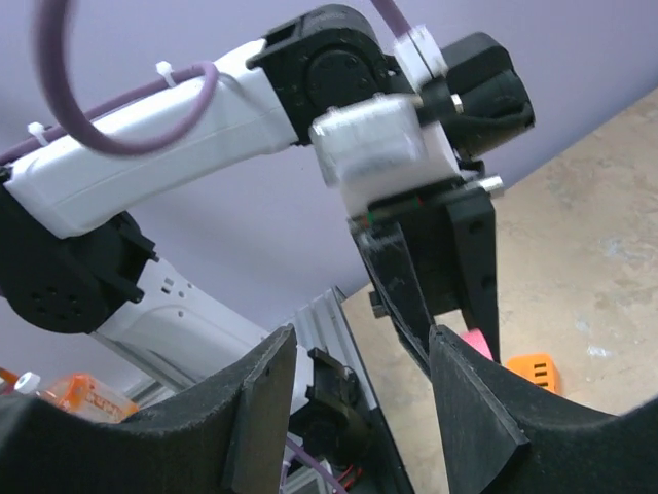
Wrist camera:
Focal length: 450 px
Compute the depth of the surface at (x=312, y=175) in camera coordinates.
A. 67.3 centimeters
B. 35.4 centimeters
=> A
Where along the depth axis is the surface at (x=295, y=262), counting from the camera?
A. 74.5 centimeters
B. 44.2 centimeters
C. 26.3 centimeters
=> A
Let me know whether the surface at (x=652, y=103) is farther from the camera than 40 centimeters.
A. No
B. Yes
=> B
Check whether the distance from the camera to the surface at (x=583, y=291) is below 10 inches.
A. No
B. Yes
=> A
